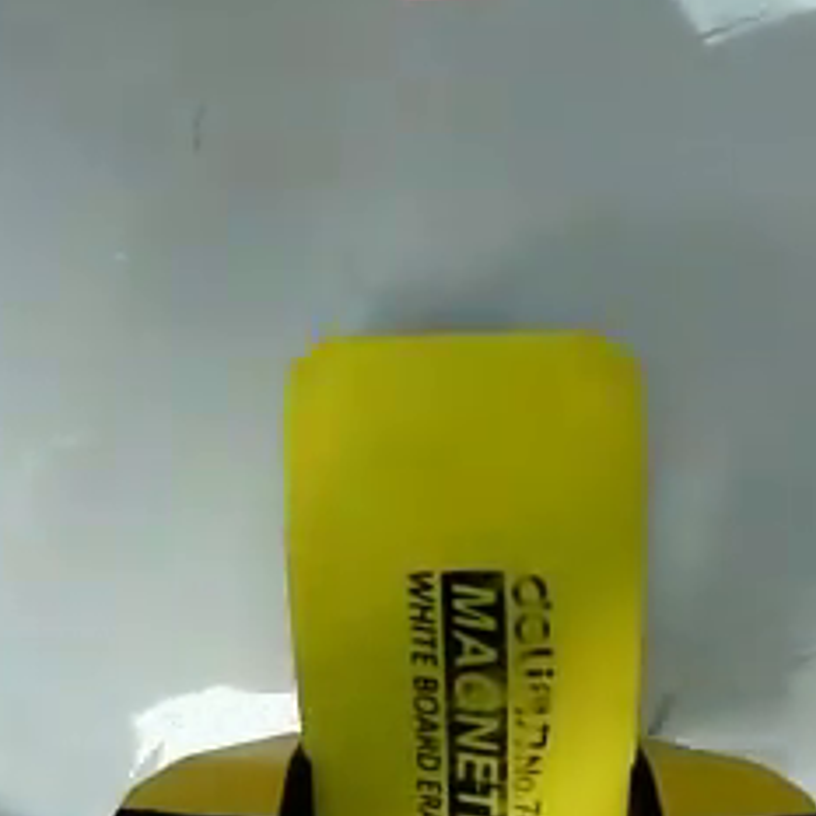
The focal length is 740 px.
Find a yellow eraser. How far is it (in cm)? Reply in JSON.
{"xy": [464, 467], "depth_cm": 9.2}
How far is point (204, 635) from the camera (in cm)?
12.9
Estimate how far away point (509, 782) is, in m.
0.088
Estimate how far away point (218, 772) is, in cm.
8.3
